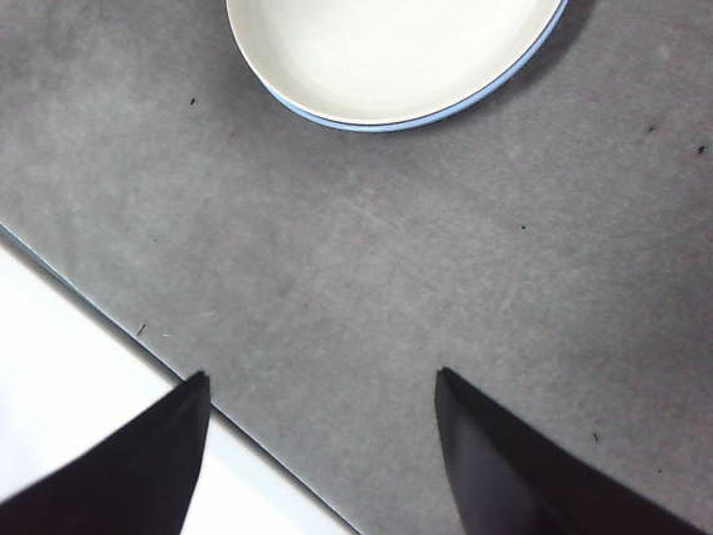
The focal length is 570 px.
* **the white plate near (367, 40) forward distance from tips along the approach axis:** 26.6 cm.
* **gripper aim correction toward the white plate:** Right by 2.8 cm, then up by 6.7 cm.
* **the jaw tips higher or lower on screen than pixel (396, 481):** Higher.
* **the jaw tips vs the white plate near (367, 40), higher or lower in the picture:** Lower.
